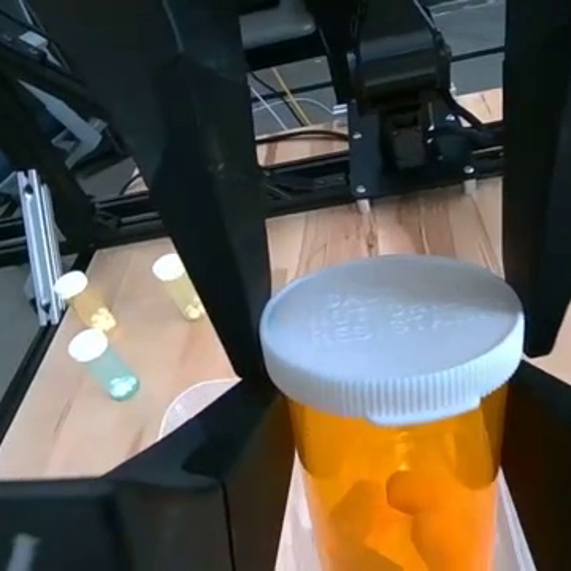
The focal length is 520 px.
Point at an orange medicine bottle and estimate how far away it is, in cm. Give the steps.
Pixel: (394, 330)
Edges: (291, 413), (503, 413)
Size in pixels = 503 − 291 = 212 px
Actual size ≈ 3.5 cm
Distance = focal length × actual size / size in pixels = 520 × 3.5 / 212 = 8.6 cm
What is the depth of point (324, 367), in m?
0.075
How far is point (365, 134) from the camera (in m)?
0.564
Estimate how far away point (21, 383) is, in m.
0.444
